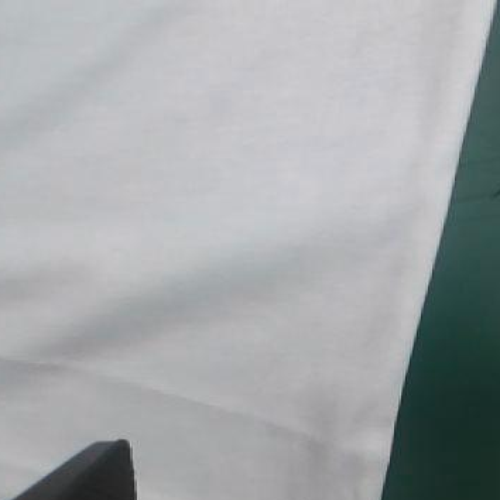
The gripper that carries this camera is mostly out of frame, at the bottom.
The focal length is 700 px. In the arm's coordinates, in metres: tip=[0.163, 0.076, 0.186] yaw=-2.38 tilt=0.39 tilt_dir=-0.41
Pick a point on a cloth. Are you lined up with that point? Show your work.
Cloth: pixel (170, 208)
Spot straight below the gripper: (399, 401)
Error right in the image ≈ -0.080 m
Error up in the image ≈ 0.064 m
Image right, in the arm's axes = (cos(yaw), sin(yaw)) = (cos(-2.38), sin(-2.38)) = (-0.724, -0.690)
Image up, in the arm's axes = (-sin(yaw), cos(yaw)) = (0.690, -0.724)
Move = error right × image right + error up × image up = -0.080 × (-0.724, -0.690) + 0.064 × (0.690, -0.724) = (0.102, 0.009) m
Goal = tip + move = (0.163, 0.076) + (0.102, 0.009) = (0.265, 0.085) m
Distance to move = √(0.102² + 0.009²) = 0.102 m
Lined up (within 0.02 m)? 0.102 ≥ 0.02, so no
